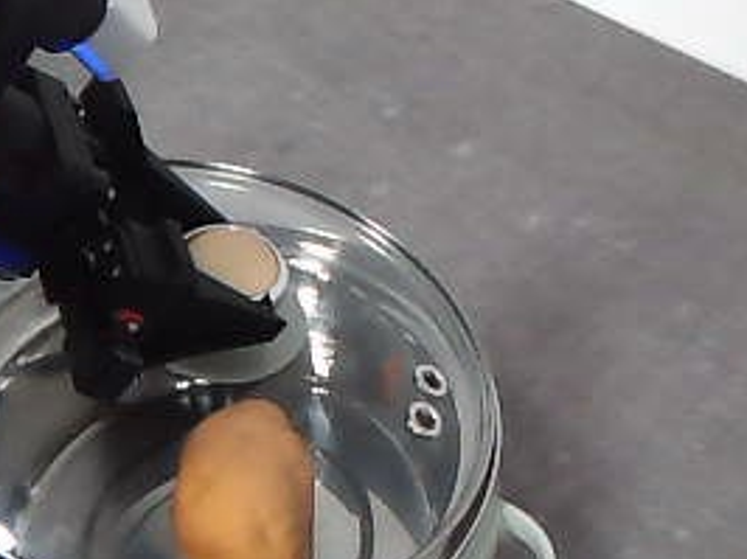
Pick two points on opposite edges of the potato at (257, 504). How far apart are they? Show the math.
True span ≈ 6.2 cm
Edges: (169, 504), (315, 504)
Span in pixels = 315 - 169 = 146 px
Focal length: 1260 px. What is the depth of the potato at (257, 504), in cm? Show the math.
Distance = focal length · true span / span in pixels = 1260 · 6.2 / 146 = 53.5 cm
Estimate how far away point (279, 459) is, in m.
0.550
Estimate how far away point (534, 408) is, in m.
0.709
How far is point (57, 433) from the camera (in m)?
0.585
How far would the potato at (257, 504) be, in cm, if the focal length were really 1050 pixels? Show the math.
Distance = focal length · true span / span in pixels = 1050 · 6.2 / 146 = 44.6 cm
